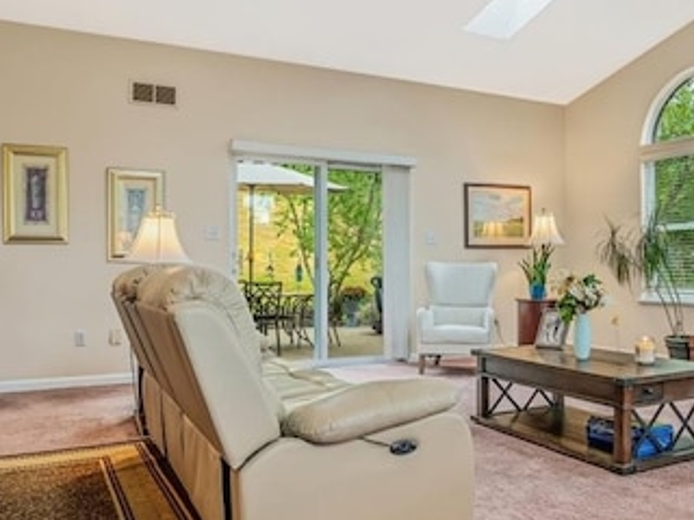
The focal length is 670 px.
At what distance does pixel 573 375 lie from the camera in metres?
3.23

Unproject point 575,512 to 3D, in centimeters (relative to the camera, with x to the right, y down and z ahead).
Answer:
(88, 97, 250)

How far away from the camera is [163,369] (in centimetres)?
247

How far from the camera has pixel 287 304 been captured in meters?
6.51

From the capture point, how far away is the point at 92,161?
550cm

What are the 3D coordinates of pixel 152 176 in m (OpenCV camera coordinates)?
(-1.56, -0.68, 5.64)

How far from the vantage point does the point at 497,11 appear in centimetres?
599

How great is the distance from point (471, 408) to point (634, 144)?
3.72m

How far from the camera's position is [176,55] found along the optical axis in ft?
19.0

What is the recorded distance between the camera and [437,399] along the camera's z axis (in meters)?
2.04

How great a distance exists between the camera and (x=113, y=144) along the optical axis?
219 inches

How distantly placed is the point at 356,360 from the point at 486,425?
2.79 metres

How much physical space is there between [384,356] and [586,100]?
355 cm

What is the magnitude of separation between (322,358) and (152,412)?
3.07 metres

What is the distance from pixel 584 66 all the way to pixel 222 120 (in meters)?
3.63

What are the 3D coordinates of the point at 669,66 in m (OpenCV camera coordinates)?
(3.08, -1.85, 6.23)

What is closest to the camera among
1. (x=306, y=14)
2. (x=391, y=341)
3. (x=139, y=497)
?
(x=139, y=497)

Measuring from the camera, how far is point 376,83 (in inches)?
258

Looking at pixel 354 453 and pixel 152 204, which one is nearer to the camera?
pixel 354 453

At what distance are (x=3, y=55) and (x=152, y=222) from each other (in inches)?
86.7

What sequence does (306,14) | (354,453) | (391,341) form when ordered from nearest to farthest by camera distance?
(354,453) → (306,14) → (391,341)

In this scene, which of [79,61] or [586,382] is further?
[79,61]
